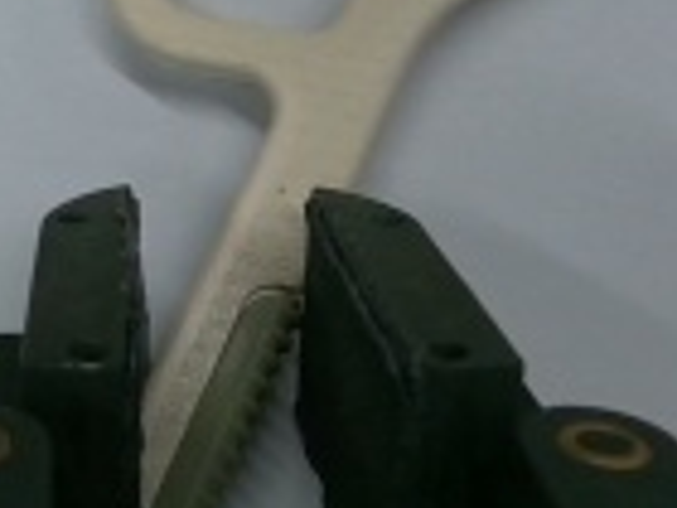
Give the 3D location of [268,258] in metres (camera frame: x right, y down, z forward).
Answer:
(-0.007, 0.000, 0.104)

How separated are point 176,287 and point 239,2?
0.037 meters

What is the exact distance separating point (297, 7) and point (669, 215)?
4.8 centimetres

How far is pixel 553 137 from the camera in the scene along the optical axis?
0.126 meters

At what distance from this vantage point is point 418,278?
0.083 meters

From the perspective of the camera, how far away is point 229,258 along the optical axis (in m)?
0.104

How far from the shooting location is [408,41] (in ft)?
0.408

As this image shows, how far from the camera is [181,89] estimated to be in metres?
0.120

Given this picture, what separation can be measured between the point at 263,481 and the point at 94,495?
4.0cm

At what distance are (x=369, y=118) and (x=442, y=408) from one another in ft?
0.177

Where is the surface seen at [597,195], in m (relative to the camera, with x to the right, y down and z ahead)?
(0.028, -0.007, 0.125)

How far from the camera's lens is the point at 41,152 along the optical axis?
0.115m

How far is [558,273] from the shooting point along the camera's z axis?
12.2 centimetres

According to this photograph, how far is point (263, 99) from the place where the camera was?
121 millimetres

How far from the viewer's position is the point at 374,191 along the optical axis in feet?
0.396

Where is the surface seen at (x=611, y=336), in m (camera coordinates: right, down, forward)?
(0.028, 0.009, 0.121)

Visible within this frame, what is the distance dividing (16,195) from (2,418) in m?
0.051

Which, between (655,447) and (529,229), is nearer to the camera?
(655,447)
